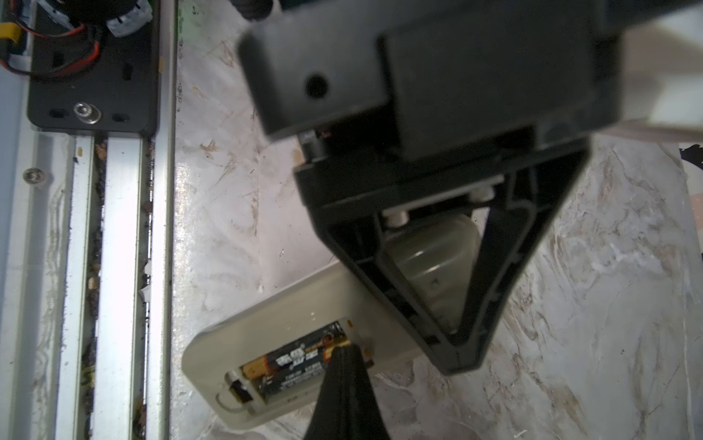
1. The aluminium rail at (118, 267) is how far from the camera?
around 17.7 centimetres
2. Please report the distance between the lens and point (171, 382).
around 17.6 centimetres
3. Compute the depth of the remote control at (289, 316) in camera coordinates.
around 9.4 centimetres
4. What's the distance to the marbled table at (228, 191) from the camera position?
around 20.3 centimetres
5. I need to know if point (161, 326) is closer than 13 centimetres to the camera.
nope
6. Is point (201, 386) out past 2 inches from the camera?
yep
